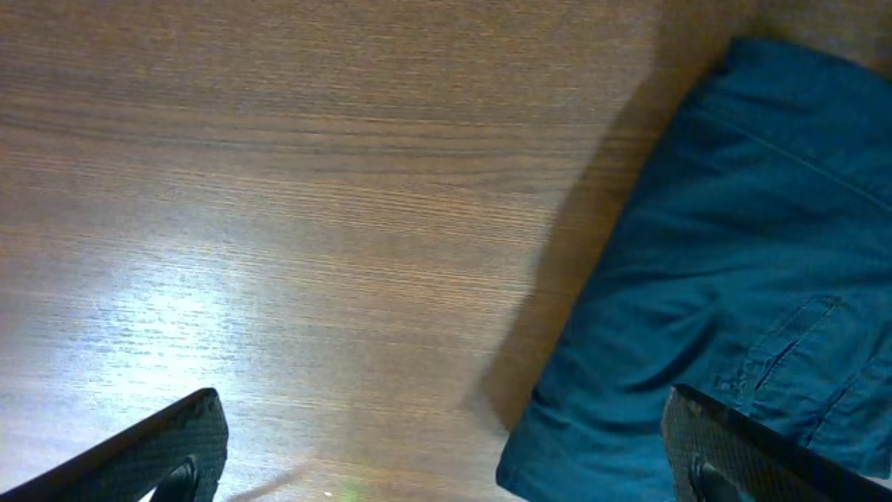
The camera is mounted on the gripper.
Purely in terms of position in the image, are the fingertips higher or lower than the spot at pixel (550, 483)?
Higher

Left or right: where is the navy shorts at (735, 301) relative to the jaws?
Right

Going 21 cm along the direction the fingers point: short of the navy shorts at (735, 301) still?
No

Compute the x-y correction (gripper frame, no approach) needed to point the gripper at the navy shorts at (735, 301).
Right 15.6 cm, down 5.8 cm

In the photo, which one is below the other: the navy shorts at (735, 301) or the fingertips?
The fingertips

